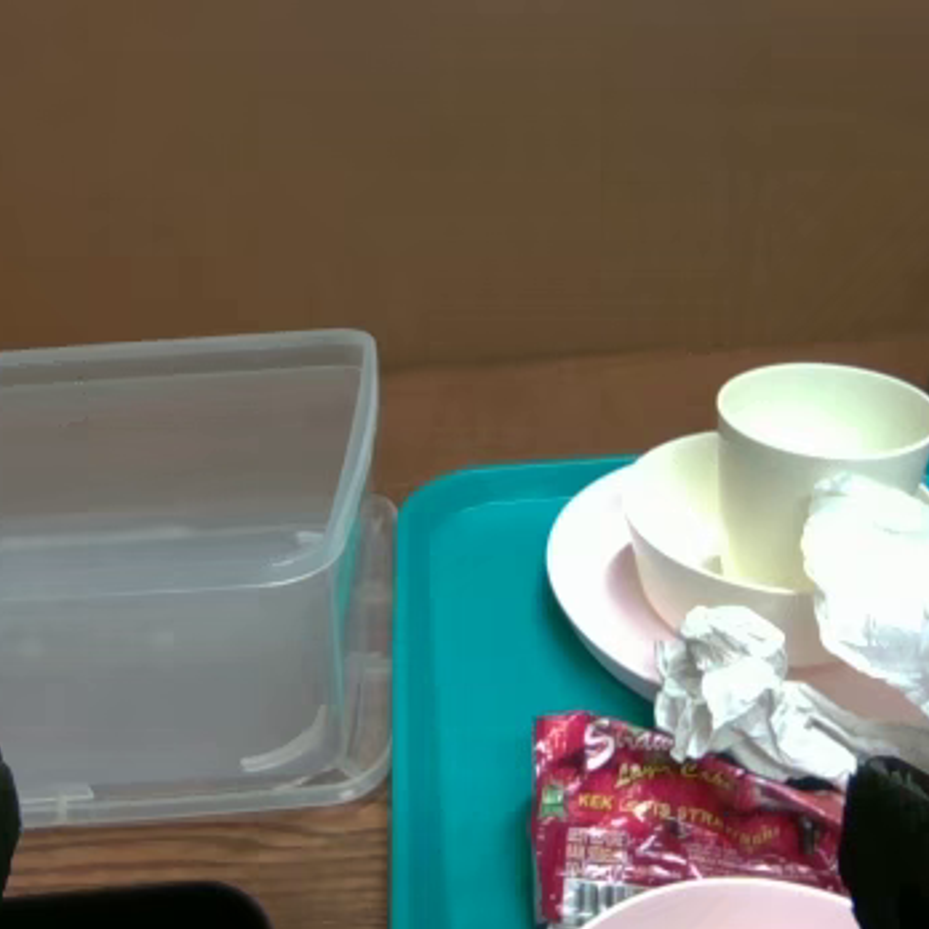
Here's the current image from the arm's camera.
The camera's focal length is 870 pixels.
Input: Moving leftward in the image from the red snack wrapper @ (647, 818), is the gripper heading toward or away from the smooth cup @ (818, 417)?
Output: Away from
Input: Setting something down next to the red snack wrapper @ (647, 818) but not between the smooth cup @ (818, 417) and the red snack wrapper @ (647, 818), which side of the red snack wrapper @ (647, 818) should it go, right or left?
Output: Left
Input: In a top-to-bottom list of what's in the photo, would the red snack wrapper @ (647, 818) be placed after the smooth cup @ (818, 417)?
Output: Yes
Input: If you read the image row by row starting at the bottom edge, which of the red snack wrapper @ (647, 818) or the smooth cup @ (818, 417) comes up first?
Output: The red snack wrapper
